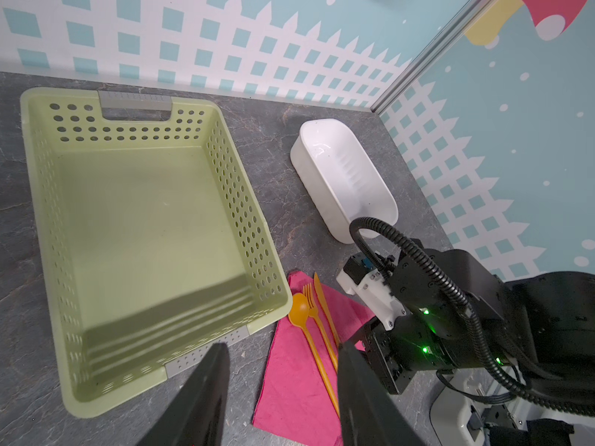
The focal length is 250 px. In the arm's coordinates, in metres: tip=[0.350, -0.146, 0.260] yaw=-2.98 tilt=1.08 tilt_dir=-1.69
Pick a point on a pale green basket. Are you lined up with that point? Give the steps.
Pale green basket: at (164, 273)
Spot straight below the gripper: (179, 371)
Offset right in the picture ≈ -0.038 m
Offset up in the picture ≈ 0.100 m
Picture right, in the arm's axes = (cos(yaw), sin(yaw)) = (cos(-2.98), sin(-2.98)) = (-0.987, -0.161)
Picture up, in the arm's axes = (-sin(yaw), cos(yaw)) = (0.161, -0.987)
Move = offset right × picture right + offset up × picture up = -0.038 × (-0.987, -0.161) + 0.100 × (0.161, -0.987) = (0.054, -0.093) m
Goal = tip + move = (0.350, -0.146) + (0.054, -0.093) = (0.404, -0.239) m
Length of the move = √(0.054² + (-0.093)²) = 0.108 m
Lined up (within 0.02 m)? 0.108 ≥ 0.02, so no
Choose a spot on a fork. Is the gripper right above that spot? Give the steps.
Fork: at (308, 291)
Spot straight below the gripper: (179, 371)
Offset right in the picture ≈ 0.173 m
Offset up in the picture ≈ 0.103 m
Picture right, in the arm's axes = (cos(yaw), sin(yaw)) = (cos(-2.98), sin(-2.98)) = (-0.987, -0.161)
Picture up, in the arm's axes = (-sin(yaw), cos(yaw)) = (0.161, -0.987)
Move = offset right × picture right + offset up × picture up = 0.173 × (-0.987, -0.161) + 0.103 × (0.161, -0.987) = (-0.154, -0.130) m
Goal = tip + move = (0.350, -0.146) + (-0.154, -0.130) = (0.196, -0.276) m
Length of the move = √((-0.154)² + (-0.130)²) = 0.202 m
Lined up (within 0.02 m)? 0.202 ≥ 0.02, so no
